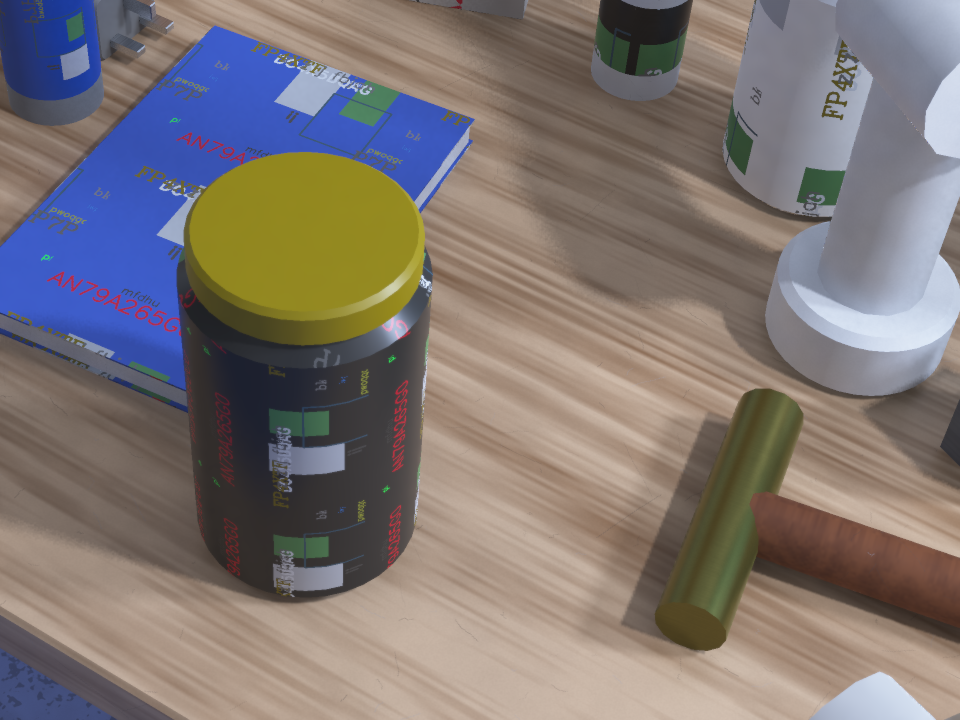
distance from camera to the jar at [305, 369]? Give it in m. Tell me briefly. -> The depth of the jar at [305, 369] is 0.545 m.
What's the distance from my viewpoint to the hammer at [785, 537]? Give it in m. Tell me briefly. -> From the viewpoint of this photo, the hammer at [785, 537] is 0.650 m away.
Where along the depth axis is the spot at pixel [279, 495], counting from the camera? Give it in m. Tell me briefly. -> The spot at pixel [279, 495] is at a depth of 0.593 m.
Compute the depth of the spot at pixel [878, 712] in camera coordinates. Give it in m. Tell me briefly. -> Seen from the camera, the spot at pixel [878, 712] lies at a depth of 0.418 m.
